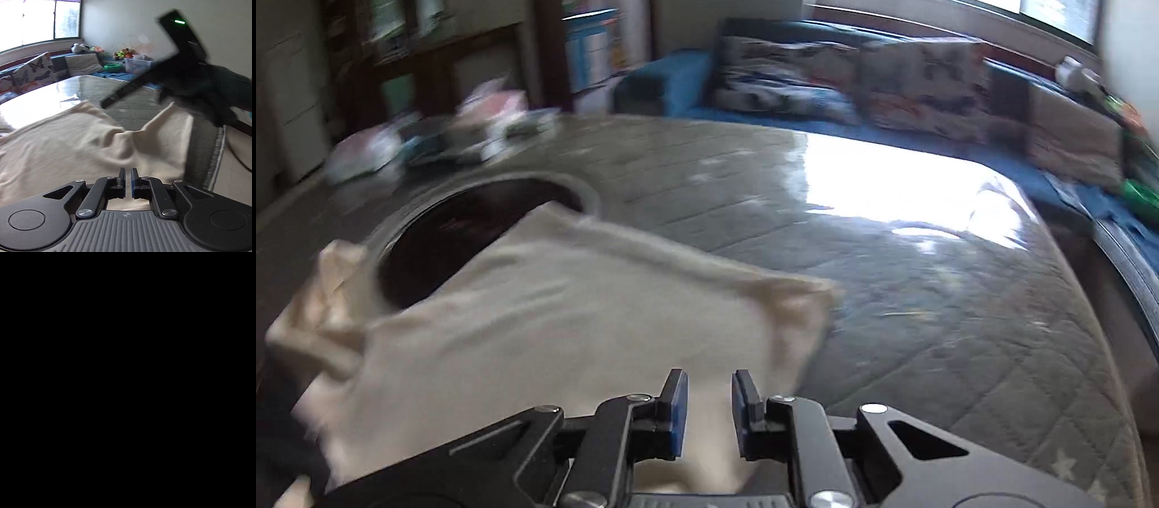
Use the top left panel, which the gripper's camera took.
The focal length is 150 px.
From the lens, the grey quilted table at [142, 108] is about 40 cm away.
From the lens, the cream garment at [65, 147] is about 24 cm away.
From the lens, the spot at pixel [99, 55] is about 247 cm away.
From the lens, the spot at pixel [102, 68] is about 230 cm away.
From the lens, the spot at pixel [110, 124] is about 31 cm away.
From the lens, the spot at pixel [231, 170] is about 112 cm away.
